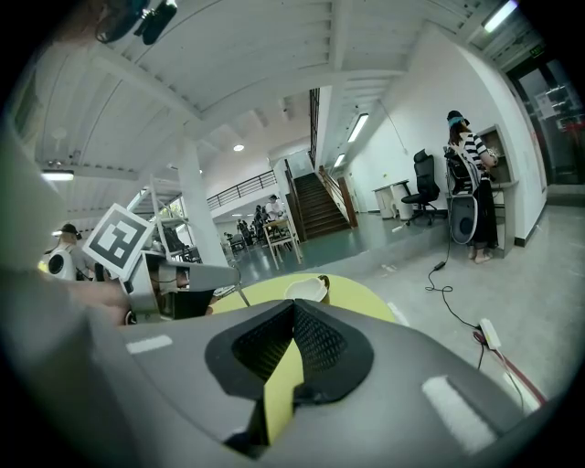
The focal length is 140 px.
Seen from the camera, which is farther off, the cup at column 306, row 289 or point column 200, row 197? Format: JSON Answer: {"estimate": "point column 200, row 197"}
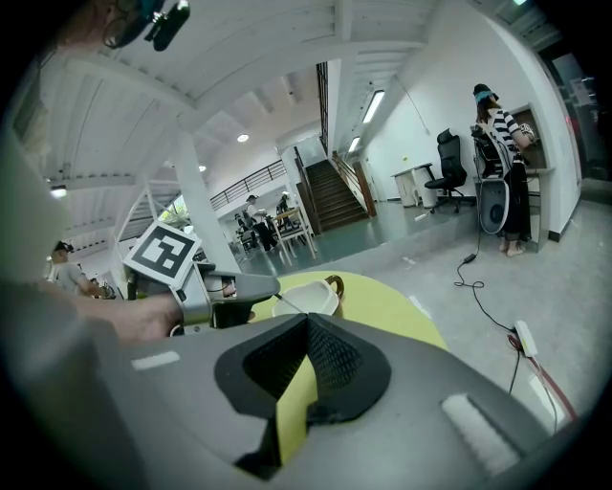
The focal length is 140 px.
Seen from the camera, which is farther off, point column 410, row 137 or the cup at column 307, row 295? Format: JSON Answer: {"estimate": "point column 410, row 137"}
